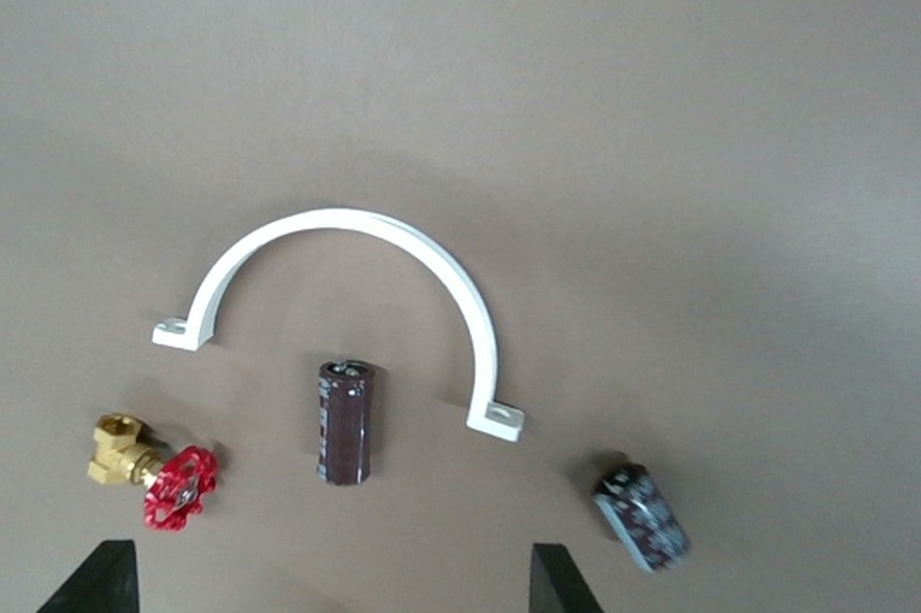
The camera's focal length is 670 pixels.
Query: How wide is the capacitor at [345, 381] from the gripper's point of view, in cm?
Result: 2.5 cm.
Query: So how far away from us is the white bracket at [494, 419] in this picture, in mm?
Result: 336 mm.
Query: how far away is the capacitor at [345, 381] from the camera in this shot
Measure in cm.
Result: 34.2 cm.
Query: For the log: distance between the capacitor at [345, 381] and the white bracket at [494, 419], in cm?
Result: 7.8 cm.
